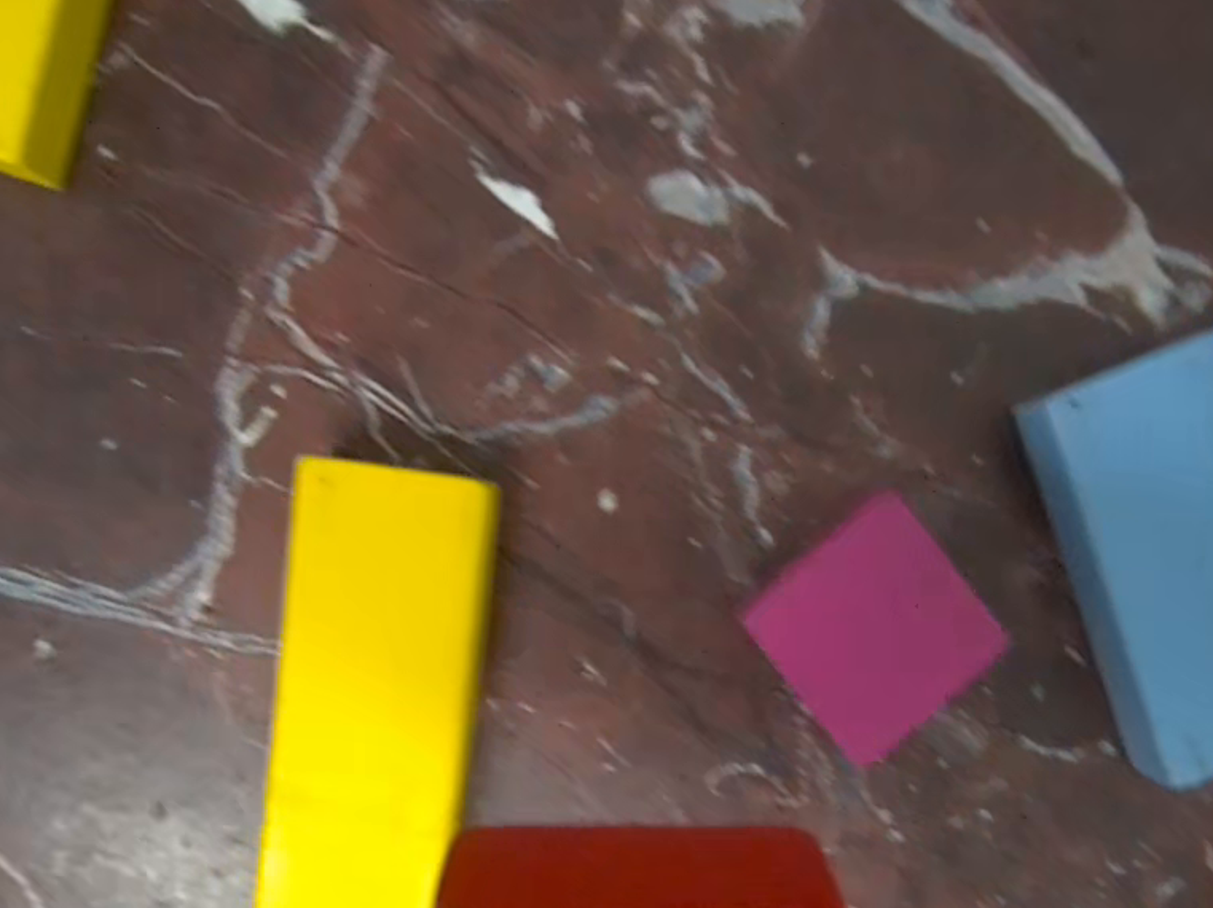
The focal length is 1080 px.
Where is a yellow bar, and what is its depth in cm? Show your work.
Location: (394, 532)
Edge pixels: (270, 763), (463, 781)
Size in the image = √((463 - 270)² + (781 - 763)²) = 194 px
True size ≈ 3.0 cm
Depth = focal length × true size / size in the image = 1080 × 3.0 / 194 = 16.7 cm
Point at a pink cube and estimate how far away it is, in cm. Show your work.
Location: (872, 625)
Edge pixels: (797, 696), (951, 565)
Size in the image = √((951 - 797)² + (696 - 565)²) = 202 px
True size ≈ 3.0 cm
Depth = focal length × true size / size in the image = 1080 × 3.0 / 202 = 16.0 cm
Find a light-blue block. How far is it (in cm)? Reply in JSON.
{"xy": [1148, 465], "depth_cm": 16.3}
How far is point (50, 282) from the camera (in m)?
0.18
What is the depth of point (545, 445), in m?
0.18
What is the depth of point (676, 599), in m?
0.18
